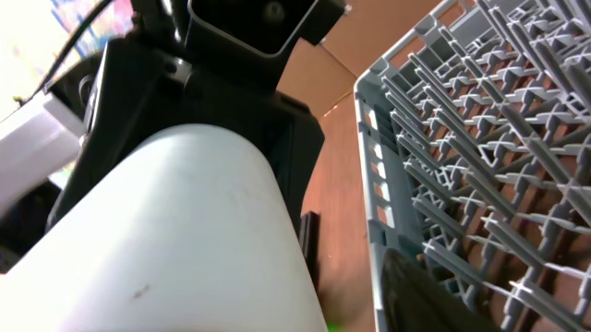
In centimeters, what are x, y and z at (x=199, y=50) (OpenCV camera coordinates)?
(-4.1, -5.0, 13.0)

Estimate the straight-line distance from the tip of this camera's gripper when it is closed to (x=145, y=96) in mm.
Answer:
82

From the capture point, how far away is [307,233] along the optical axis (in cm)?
56.8

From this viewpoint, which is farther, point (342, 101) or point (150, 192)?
point (342, 101)

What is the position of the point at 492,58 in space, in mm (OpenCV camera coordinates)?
(284, -152, 422)

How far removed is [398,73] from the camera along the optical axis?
53.4 cm

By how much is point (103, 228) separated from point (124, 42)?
75 millimetres

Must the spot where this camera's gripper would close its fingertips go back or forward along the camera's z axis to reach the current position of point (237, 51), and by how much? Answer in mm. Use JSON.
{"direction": "forward", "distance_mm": 37}

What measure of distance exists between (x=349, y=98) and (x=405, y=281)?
0.758 m

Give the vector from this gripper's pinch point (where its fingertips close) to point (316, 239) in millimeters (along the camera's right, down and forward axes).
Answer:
(44, 105, 470)

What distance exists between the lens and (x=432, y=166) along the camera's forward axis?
39.6 centimetres

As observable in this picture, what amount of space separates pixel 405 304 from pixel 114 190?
77 mm

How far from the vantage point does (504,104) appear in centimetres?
27.0

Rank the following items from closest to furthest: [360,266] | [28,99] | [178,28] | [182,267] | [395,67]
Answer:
[182,267], [178,28], [28,99], [360,266], [395,67]

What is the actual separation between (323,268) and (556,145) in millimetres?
352

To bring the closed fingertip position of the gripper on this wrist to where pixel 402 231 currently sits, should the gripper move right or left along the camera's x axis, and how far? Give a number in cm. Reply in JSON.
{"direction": "right", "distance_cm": 12.7}

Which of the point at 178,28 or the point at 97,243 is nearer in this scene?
the point at 97,243

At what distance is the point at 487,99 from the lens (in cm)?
39.2

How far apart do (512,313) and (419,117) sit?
0.997 ft

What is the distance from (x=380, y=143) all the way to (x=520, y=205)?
8.61 inches

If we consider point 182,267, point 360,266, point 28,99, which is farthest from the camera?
point 360,266

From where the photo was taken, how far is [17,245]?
301 mm

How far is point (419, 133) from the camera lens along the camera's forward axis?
0.430 meters

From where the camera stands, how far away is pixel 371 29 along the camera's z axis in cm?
66.7

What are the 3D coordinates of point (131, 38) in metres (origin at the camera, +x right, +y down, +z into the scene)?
(-0.063, -0.049, 0.115)

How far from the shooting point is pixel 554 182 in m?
0.276

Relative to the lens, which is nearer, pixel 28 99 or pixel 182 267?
pixel 182 267
